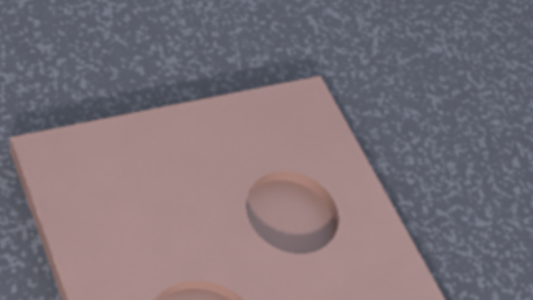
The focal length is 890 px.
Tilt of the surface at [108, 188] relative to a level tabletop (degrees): 0
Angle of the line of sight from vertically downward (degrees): 38
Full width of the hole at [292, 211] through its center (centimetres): 3
